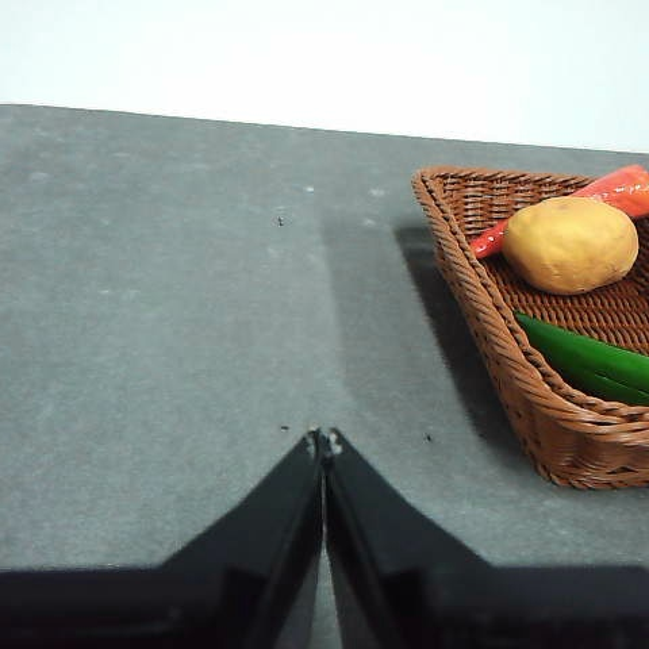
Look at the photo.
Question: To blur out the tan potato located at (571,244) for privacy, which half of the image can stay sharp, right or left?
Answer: left

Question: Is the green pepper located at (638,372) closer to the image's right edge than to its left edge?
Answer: yes

